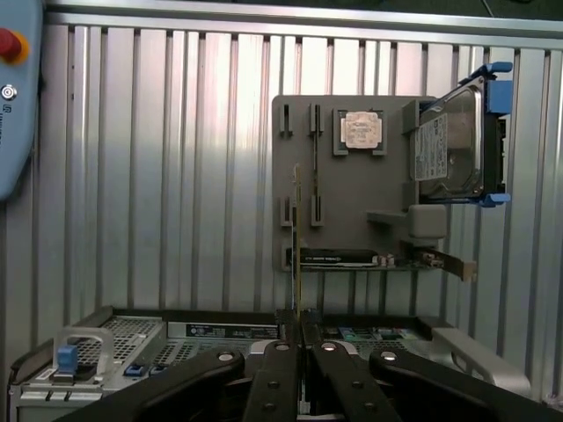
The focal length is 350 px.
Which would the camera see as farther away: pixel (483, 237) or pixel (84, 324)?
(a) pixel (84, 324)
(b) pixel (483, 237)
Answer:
b
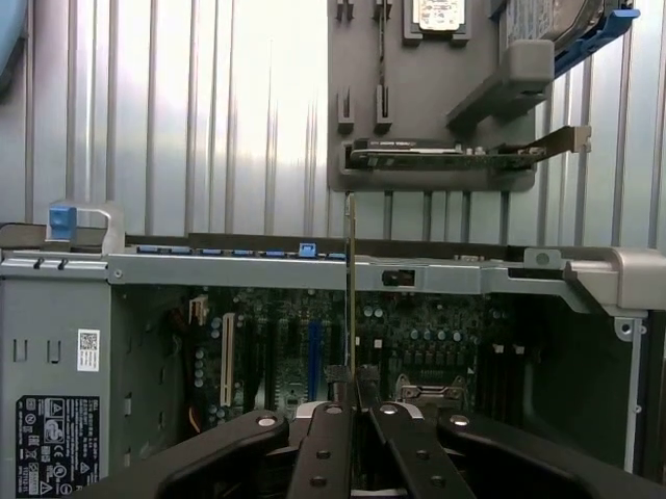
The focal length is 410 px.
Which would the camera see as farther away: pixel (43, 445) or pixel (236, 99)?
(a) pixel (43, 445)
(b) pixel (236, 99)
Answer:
b
